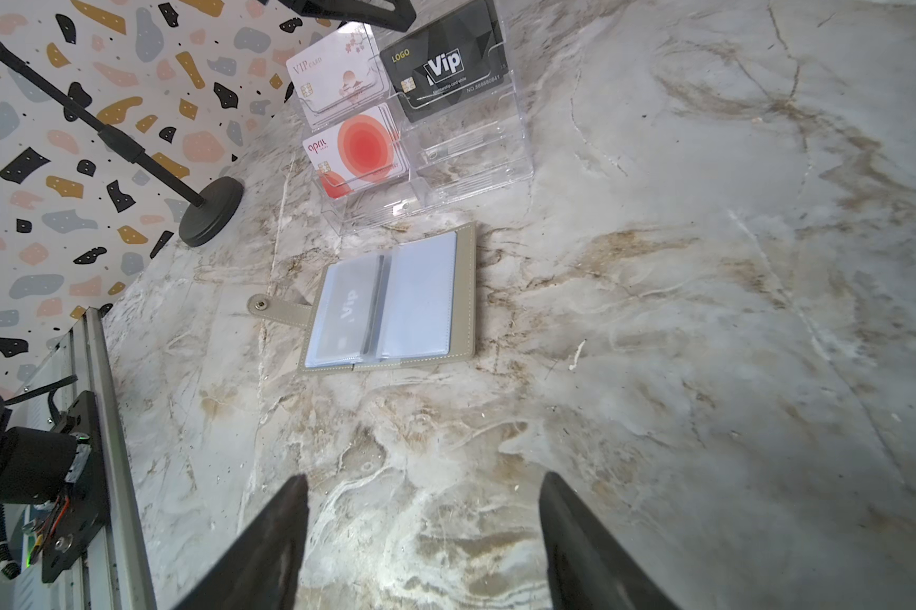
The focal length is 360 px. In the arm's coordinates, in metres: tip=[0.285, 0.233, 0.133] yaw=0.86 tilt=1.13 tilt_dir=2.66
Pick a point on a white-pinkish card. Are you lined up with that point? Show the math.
White-pinkish card: pixel (355, 153)
Where the gripper would land, going straight down: (524, 527)
Offset right in the image: about -0.098 m
Offset up in the image: about 0.269 m
Image right, in the arm's axes = (cos(yaw), sin(yaw)) = (cos(0.86), sin(0.86)) = (0.652, 0.758)
Image up, in the arm's axes = (-sin(yaw), cos(yaw)) = (-0.758, 0.652)
Move = offset right * image right + offset up * image up = -0.098 * (0.652, 0.758) + 0.269 * (-0.758, 0.652) = (-0.268, 0.101) m
New position = tip + move = (0.285, 0.233) + (-0.268, 0.101) = (0.017, 0.334) m
Distance to move = sqrt((-0.268)^2 + 0.101^2) = 0.286 m
Lined up (within 0.02 m)? 0.286 >= 0.02, so no
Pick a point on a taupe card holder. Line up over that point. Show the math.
Taupe card holder: pixel (267, 307)
Where the gripper would land, going straight down: (524, 527)
Offset right in the image: about -0.214 m
Offset up in the image: about 0.170 m
Image right, in the arm's axes = (cos(yaw), sin(yaw)) = (cos(0.86), sin(0.86)) = (0.652, 0.758)
Image up, in the arm's axes = (-sin(yaw), cos(yaw)) = (-0.758, 0.652)
Move = offset right * image right + offset up * image up = -0.214 * (0.652, 0.758) + 0.170 * (-0.758, 0.652) = (-0.268, -0.051) m
New position = tip + move = (0.285, 0.233) + (-0.268, -0.051) = (0.017, 0.182) m
Distance to move = sqrt((-0.268)^2 + (-0.051)^2) = 0.273 m
Lined up before the move (within 0.02 m)? 0.273 >= 0.02, so no
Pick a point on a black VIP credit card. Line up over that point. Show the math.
Black VIP credit card: pixel (446, 63)
Where the gripper would land, going straight down: (524, 527)
Offset right in the image: about 0.004 m
Offset up in the image: about 0.278 m
Image right, in the arm's axes = (cos(yaw), sin(yaw)) = (cos(0.86), sin(0.86)) = (0.652, 0.758)
Image up, in the arm's axes = (-sin(yaw), cos(yaw)) = (-0.758, 0.652)
Move = offset right * image right + offset up * image up = 0.004 * (0.652, 0.758) + 0.278 * (-0.758, 0.652) = (-0.208, 0.184) m
New position = tip + move = (0.285, 0.233) + (-0.208, 0.184) = (0.077, 0.417) m
Distance to move = sqrt((-0.208)^2 + 0.184^2) = 0.278 m
Lined up before the move (within 0.02 m)? 0.278 >= 0.02, so no
